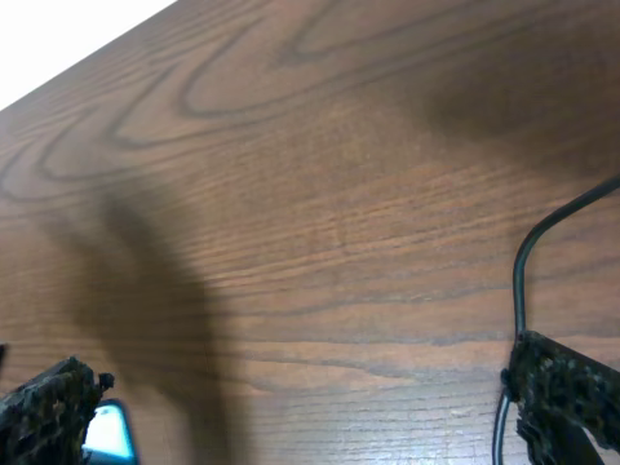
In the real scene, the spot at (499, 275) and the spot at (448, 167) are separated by 2.8 inches, point to point.
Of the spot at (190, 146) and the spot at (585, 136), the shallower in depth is the spot at (585, 136).
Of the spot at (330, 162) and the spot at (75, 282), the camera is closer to the spot at (330, 162).
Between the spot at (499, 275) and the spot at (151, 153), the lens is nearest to the spot at (499, 275).
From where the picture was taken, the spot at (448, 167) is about 10.3 inches away.
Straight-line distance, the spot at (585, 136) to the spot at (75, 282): 16.7 inches.
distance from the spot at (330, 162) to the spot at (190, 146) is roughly 5.2 inches
